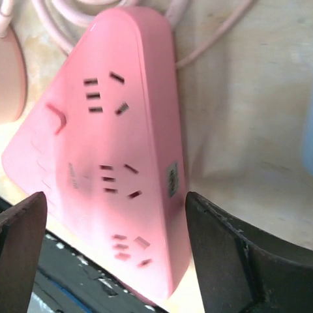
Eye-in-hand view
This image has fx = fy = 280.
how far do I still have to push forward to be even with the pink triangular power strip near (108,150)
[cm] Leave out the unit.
0.8
